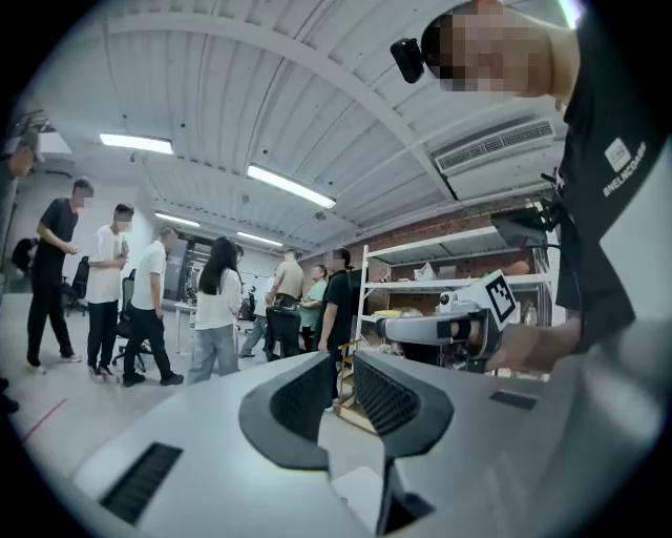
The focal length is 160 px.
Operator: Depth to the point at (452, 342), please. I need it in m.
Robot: Roughly 0.149 m from the viewpoint.
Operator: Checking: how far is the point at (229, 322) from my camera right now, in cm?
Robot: It's 105.3 cm away.
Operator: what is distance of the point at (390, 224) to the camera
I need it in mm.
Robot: Depth: 2630 mm.
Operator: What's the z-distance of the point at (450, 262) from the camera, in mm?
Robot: It's 1804 mm away.
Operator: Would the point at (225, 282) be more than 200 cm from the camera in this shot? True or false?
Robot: False
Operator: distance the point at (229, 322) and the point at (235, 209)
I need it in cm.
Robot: Best guess: 318.6 cm.
